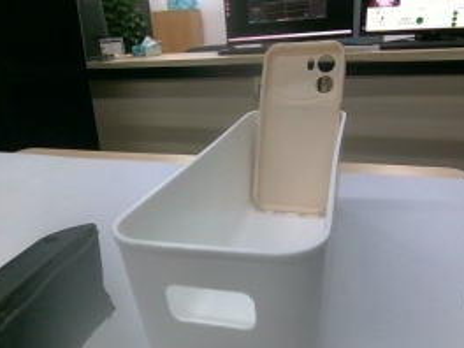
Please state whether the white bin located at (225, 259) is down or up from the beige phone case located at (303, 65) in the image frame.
down

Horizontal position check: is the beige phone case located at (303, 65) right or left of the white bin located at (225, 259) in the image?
right

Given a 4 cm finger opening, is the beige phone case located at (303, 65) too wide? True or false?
true

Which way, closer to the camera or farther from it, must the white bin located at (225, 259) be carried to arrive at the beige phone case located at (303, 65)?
farther

